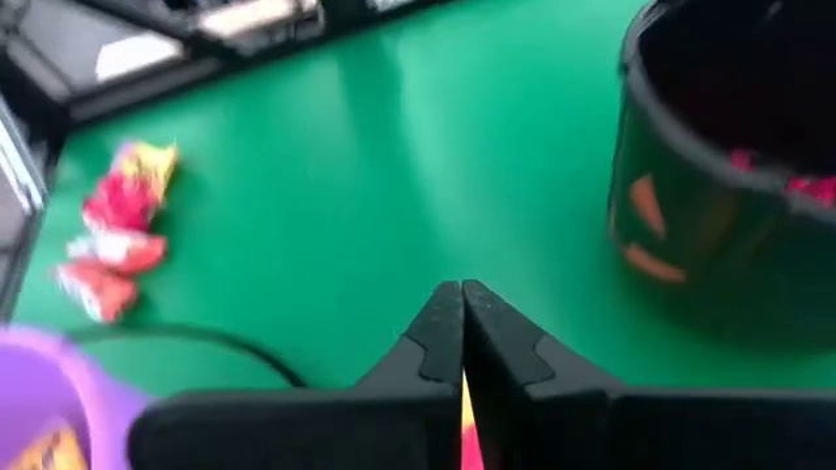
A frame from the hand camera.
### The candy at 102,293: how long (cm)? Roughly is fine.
Around 6 centimetres.

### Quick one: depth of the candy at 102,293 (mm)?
Around 314 millimetres.

